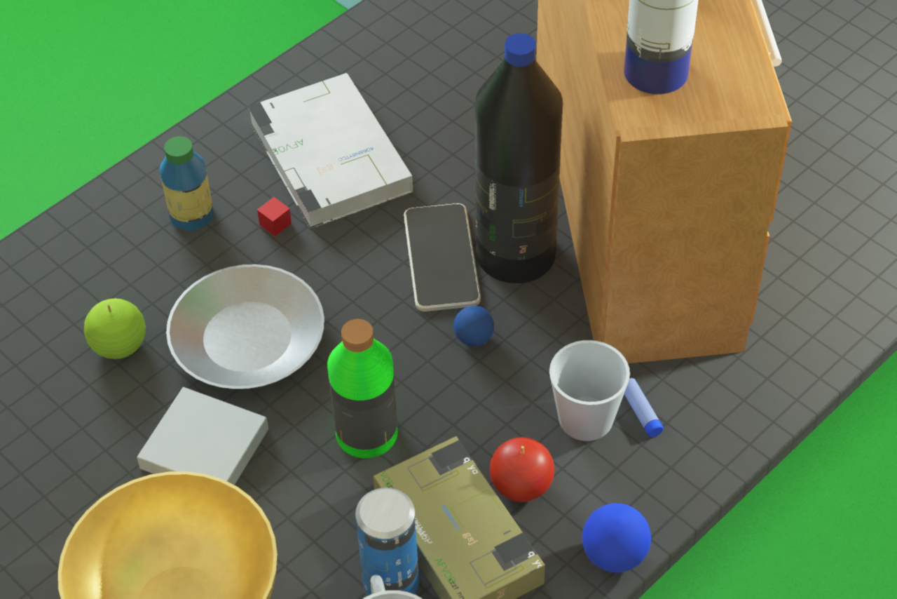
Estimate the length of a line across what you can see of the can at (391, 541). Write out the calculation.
Actual span ≈ 5.1 cm
Edge pixels: (358, 543), (415, 540)
Span in pixels = √((415 - 358)² + (543 - 540)²) = 57 px
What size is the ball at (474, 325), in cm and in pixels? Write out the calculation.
Actual span ≈ 4.2 cm
Edge pixels: (474, 306), (474, 346)
Span in pixels = 346 - 306 = 40 px
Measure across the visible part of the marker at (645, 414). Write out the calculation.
Actual span ≈ 6.4 cm
Edge pixels: (627, 383), (657, 434)
Span in pixels = √((657 - 627)² + (434 - 383)²) = 59 px
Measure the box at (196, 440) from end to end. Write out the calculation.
Actual span ≈ 10.1 cm
Edge pixels: (158, 426), (248, 459)
Span in pixels = √((248 - 158)² + (459 - 426)²) = 96 px
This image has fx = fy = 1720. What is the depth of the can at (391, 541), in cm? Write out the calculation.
Distance from the camera = focal length × actual span / span in pixels = 1720 × 5.1 / 57 = 153.9 cm
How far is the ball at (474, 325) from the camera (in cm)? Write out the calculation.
Distance from the camera = focal length × actual span / span in pixels = 1720 × 4.2 / 40 = 180.6 cm
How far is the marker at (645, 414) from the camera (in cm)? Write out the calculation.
Distance from the camera = focal length × actual span / span in pixels = 1720 × 6.4 / 59 = 186.6 cm
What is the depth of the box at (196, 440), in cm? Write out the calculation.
Distance from the camera = focal length × actual span / span in pixels = 1720 × 10.1 / 96 = 181.0 cm
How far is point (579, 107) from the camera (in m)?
1.758
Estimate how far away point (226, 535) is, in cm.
165.3
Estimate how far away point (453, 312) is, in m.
1.853
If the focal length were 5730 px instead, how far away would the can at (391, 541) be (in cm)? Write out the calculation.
Distance from the camera = focal length × actual span / span in pixels = 5730 × 5.1 / 57 = 512.7 cm
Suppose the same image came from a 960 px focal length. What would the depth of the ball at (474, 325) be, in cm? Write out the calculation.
Distance from the camera = focal length × actual span / span in pixels = 960 × 4.2 / 40 = 100.8 cm
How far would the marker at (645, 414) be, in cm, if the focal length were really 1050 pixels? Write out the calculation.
Distance from the camera = focal length × actual span / span in pixels = 1050 × 6.4 / 59 = 113.9 cm
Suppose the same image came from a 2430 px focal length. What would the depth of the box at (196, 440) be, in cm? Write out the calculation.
Distance from the camera = focal length × actual span / span in pixels = 2430 × 10.1 / 96 = 255.7 cm
